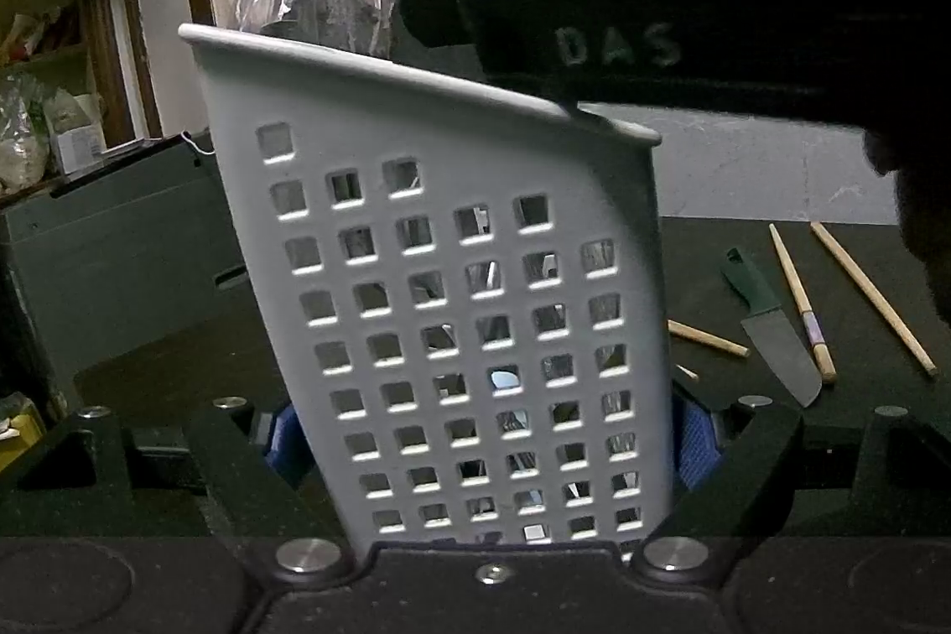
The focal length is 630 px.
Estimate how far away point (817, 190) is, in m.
0.456
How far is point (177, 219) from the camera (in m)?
1.059
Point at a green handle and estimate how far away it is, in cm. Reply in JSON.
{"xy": [740, 271], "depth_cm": 39.1}
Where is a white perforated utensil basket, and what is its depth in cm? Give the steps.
Location: (451, 247)
Edge pixels: (255, 291), (660, 271)
Size in the image = sqrt((660 - 255)**2 + (291 - 271)**2) = 405 px
Actual size ~ 6.9 cm
Depth = focal length * actual size / size in the image = 630 * 6.9 / 405 = 10.7 cm
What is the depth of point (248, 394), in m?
0.349
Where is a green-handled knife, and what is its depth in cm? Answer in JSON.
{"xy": [768, 327], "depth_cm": 31.1}
